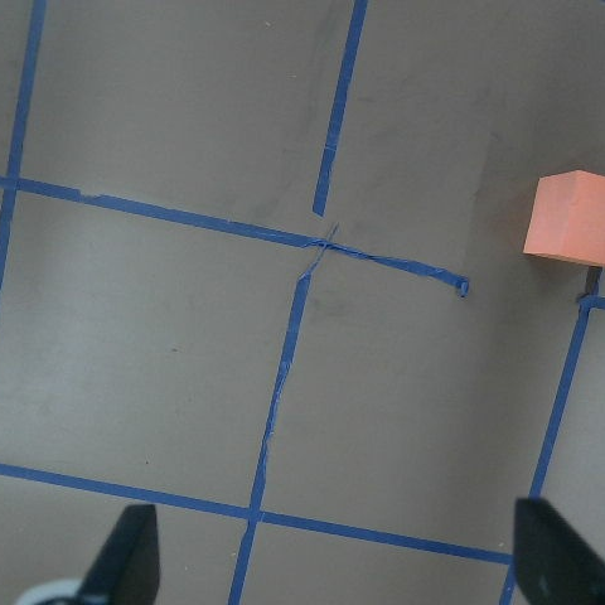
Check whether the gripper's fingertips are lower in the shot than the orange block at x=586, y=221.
yes
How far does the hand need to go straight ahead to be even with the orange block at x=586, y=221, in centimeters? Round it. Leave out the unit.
28
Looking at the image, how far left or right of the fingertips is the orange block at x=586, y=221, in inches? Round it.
8 right
